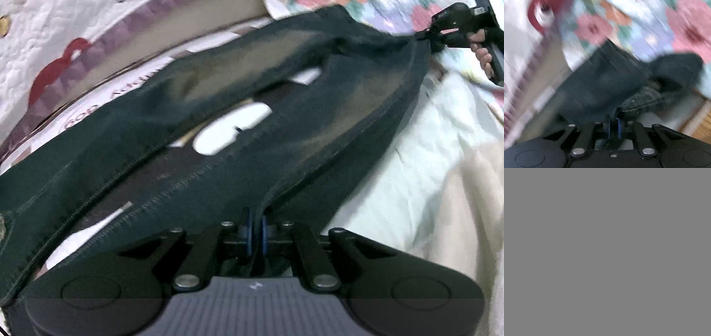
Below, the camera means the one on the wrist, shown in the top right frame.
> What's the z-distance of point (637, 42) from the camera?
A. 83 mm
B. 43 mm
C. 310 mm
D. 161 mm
C
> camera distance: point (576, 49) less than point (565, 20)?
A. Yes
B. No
B
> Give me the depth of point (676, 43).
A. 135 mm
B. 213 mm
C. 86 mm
B
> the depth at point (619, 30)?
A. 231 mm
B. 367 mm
B
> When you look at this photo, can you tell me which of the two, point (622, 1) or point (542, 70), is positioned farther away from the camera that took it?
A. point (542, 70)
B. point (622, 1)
A
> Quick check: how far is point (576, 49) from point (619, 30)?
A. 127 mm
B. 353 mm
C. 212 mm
C
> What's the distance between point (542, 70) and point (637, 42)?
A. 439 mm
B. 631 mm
A
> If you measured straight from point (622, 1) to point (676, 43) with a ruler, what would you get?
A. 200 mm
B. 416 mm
A
